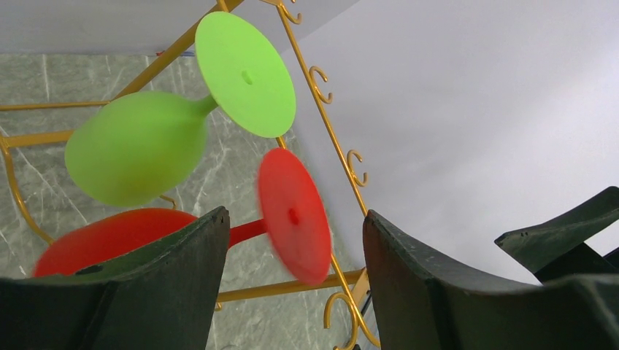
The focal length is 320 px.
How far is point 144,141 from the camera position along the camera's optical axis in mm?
211

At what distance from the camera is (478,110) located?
2.149 feet

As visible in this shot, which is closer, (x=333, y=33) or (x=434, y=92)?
(x=434, y=92)

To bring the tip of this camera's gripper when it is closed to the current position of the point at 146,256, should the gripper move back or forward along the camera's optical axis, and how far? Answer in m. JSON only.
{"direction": "back", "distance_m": 0.063}

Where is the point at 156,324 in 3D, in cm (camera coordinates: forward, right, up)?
(7.7, -3.8, -3.7)

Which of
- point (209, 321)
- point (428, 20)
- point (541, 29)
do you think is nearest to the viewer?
point (209, 321)

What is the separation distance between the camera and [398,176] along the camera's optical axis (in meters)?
0.778

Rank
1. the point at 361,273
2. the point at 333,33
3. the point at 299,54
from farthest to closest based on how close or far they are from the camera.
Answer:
the point at 333,33, the point at 299,54, the point at 361,273

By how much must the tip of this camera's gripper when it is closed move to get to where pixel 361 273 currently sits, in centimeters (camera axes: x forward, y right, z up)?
(8.3, 4.5, -5.4)

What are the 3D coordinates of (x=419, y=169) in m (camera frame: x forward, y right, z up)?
(0.749, 0.263, 0.018)

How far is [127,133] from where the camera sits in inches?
8.38

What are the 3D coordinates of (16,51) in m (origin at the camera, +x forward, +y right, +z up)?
(0.387, -0.362, 0.156)

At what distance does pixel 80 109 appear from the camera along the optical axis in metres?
0.426

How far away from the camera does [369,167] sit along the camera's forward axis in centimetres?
80.5

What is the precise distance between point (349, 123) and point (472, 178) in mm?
312

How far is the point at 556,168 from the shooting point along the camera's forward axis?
2.041ft

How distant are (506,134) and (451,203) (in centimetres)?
19.0

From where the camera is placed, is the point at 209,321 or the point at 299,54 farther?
the point at 299,54

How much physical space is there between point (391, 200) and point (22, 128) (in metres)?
0.710

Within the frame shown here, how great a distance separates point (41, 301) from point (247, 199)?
583mm

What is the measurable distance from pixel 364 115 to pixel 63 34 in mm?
587

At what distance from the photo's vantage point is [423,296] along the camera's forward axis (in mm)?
71

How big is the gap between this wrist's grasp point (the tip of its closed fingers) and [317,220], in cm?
4.4

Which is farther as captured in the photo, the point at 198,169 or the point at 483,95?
the point at 483,95

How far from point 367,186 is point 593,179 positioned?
45.5 cm

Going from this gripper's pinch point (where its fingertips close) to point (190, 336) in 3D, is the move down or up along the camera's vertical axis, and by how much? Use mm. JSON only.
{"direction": "down", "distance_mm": 33}

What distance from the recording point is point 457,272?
0.076 metres
